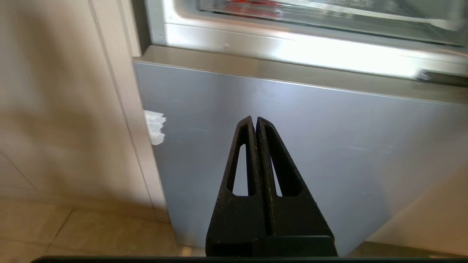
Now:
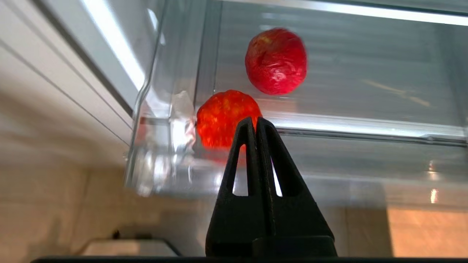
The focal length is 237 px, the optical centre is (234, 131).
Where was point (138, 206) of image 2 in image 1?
[116, 251]
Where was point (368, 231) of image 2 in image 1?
out of view
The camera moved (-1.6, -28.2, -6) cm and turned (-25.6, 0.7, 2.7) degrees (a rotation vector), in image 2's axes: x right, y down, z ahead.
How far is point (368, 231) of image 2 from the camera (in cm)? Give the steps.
In image 1: out of view, so can't triangulate
Depth by eye ≈ 103.4 cm
